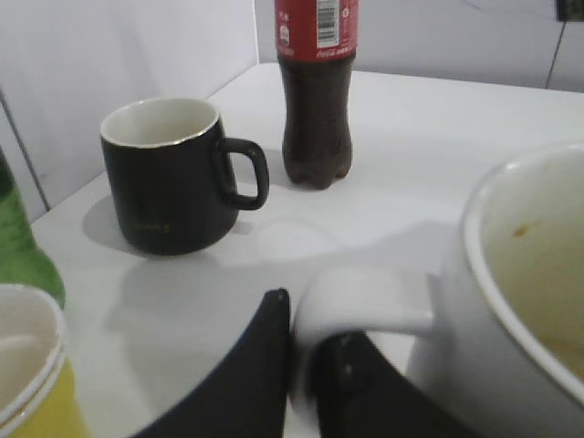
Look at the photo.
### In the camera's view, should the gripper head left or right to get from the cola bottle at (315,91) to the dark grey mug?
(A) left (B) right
A

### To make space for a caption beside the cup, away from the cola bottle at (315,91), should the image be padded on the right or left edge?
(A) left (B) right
B

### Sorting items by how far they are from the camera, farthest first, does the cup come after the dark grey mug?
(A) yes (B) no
A

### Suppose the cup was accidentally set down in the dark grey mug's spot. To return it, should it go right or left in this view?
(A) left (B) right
B

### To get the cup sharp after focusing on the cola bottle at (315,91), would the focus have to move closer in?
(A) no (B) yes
B

